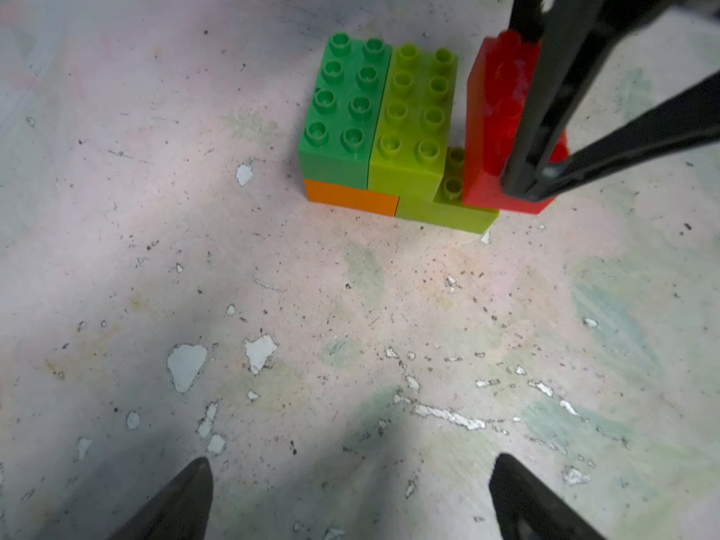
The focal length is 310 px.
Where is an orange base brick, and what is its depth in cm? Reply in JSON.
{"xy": [323, 193], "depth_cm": 15.6}
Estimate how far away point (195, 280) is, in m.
0.155
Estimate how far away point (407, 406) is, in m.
0.138
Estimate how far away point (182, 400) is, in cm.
14.1
